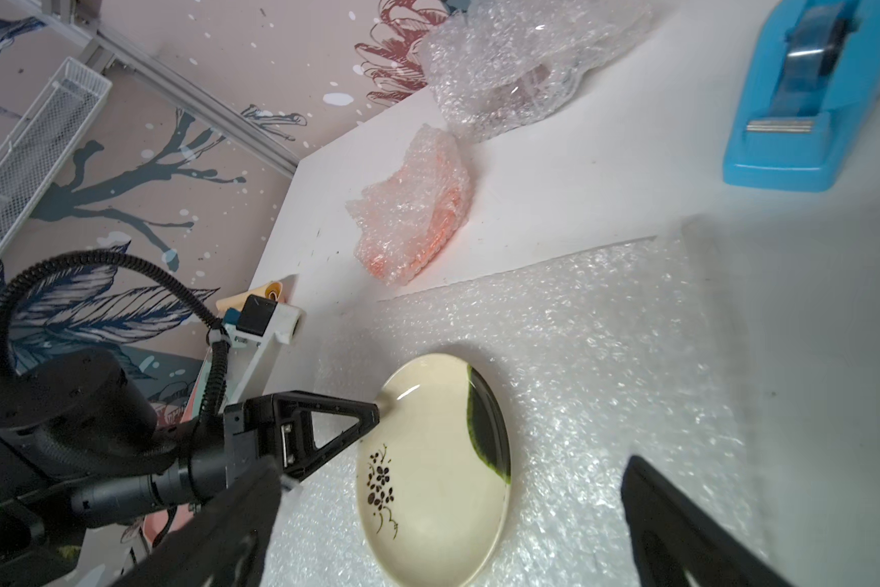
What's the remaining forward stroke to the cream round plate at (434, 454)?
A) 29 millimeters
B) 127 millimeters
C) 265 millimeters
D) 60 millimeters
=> B
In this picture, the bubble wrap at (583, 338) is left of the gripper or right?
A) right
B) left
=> A
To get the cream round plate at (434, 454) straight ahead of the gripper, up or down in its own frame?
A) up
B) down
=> B
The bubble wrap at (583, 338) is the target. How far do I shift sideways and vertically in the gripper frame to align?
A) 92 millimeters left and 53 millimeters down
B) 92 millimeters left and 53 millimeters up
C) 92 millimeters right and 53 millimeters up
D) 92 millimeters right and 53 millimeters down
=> D
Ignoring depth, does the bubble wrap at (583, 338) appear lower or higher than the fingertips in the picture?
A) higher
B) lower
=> A
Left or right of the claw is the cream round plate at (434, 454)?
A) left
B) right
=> A
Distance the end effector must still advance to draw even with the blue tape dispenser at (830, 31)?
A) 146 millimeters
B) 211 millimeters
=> A
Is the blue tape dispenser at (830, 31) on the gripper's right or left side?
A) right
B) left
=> A
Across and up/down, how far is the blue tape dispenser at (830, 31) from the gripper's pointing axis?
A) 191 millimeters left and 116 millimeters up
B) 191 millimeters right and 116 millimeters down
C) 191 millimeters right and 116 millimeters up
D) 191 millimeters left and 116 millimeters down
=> C
